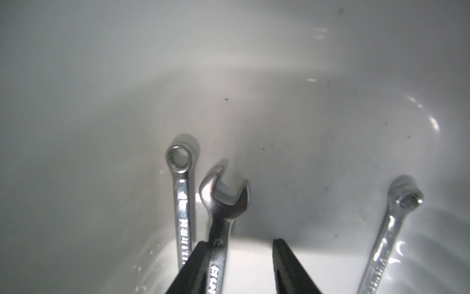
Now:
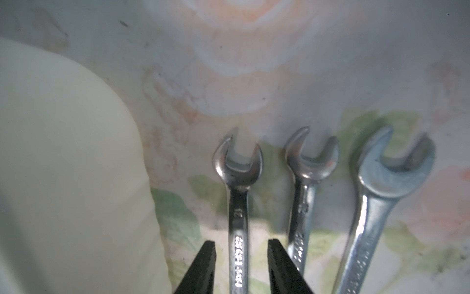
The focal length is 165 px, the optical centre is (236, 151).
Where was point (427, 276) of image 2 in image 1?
out of view
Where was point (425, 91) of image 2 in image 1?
out of view
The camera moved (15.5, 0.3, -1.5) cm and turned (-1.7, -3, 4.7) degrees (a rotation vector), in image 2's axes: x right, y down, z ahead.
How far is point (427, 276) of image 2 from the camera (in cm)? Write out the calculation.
In image 1: out of view, so can't triangulate
Estimated depth ≈ 10.5 cm
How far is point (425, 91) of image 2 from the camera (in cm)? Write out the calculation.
In image 1: out of view, so can't triangulate
Estimated depth ≈ 7.6 cm
